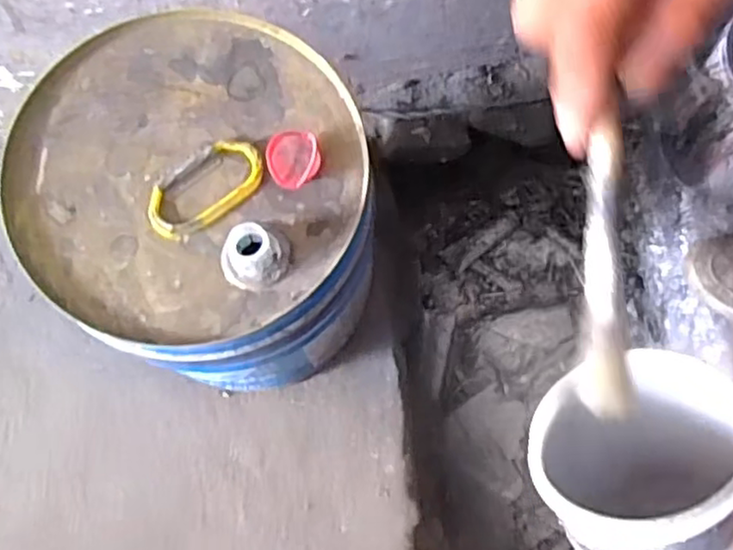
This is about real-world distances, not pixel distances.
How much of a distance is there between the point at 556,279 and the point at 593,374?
0.83 meters

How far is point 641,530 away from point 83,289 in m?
0.39

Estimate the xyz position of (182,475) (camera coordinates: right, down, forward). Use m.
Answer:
(-0.213, 0.232, 0.801)

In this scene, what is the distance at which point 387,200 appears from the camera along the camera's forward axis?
0.95m

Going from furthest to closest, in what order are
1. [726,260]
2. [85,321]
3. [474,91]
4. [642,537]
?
[474,91], [726,260], [85,321], [642,537]

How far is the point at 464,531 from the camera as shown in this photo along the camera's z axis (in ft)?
3.16

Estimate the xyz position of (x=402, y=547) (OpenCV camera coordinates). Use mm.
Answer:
(42, 309, 772)

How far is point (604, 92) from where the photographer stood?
0.22m

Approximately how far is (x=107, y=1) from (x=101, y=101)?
0.21 metres

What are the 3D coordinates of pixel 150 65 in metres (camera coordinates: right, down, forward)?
(-0.166, -0.161, 0.528)

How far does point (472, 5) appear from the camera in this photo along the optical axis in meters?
0.76

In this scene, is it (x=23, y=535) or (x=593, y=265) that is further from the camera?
(x=23, y=535)

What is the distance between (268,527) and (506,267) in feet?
1.79

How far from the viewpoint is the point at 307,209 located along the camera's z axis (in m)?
0.50

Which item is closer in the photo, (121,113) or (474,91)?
(121,113)

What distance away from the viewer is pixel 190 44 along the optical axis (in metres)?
0.53

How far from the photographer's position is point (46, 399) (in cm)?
80.5

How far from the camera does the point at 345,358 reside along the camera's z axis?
2.662ft

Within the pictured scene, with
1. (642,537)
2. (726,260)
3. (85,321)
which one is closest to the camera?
(642,537)

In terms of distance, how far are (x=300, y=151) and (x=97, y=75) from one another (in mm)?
169

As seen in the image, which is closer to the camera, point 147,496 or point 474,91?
point 147,496

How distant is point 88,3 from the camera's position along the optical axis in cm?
67.0

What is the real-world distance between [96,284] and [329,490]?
0.42m
